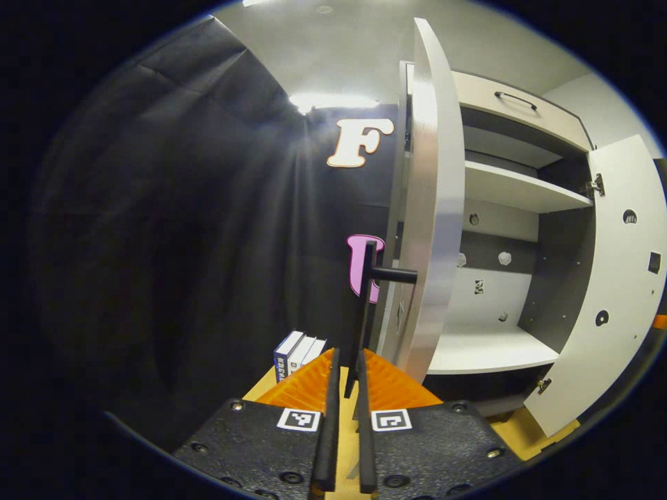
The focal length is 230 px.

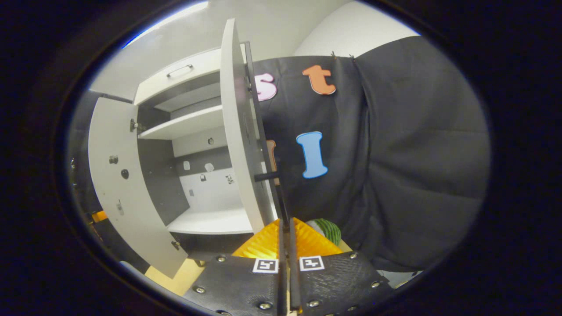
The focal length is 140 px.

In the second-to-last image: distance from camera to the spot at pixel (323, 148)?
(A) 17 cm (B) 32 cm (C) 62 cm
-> B
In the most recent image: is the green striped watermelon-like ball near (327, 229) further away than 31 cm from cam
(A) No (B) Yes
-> B
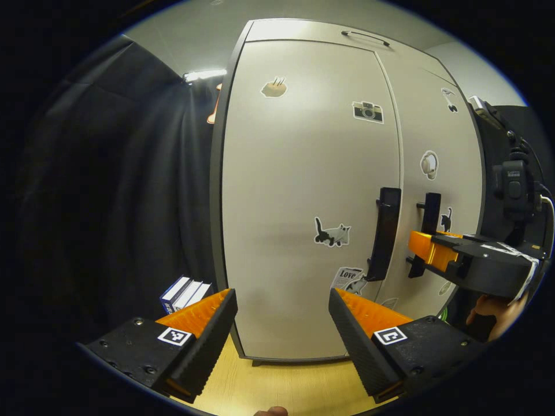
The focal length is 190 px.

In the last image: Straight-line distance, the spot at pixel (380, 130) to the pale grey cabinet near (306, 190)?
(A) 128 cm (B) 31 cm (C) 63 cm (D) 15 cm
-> D
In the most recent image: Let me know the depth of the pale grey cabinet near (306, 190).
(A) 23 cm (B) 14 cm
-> A
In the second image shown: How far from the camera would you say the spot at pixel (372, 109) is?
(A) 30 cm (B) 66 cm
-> B
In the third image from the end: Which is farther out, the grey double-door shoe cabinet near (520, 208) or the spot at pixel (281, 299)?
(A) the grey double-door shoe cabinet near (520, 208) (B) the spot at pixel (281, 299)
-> B
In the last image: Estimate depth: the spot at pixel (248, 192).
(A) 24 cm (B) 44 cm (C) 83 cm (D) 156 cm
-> A
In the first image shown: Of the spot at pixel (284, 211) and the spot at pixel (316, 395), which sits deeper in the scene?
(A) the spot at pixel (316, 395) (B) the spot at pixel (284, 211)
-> B
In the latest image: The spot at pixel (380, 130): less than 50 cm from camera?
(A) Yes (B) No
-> A
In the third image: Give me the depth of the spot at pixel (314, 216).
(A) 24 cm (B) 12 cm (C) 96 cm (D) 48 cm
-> A
